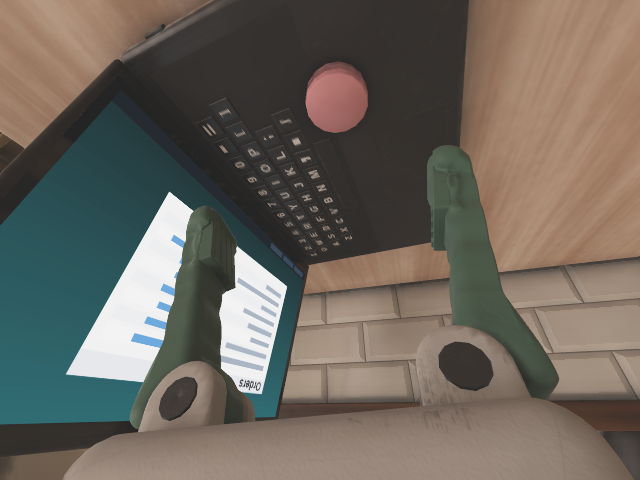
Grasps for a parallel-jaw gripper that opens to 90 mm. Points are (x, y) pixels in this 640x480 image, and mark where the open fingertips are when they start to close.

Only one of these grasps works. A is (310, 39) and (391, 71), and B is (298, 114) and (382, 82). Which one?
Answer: B

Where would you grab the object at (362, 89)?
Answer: [[292, 98], [382, 87]]

